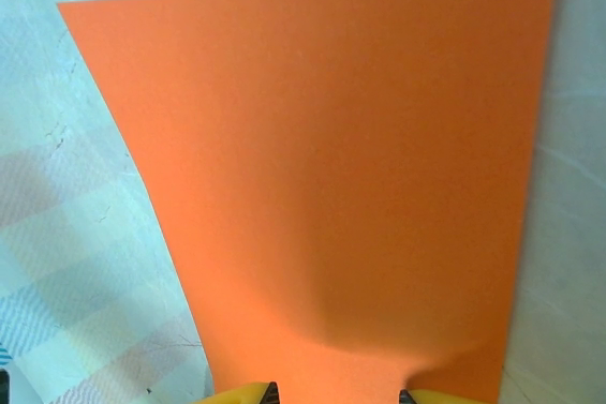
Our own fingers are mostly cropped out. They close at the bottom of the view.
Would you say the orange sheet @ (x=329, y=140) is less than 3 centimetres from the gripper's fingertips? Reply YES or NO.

NO

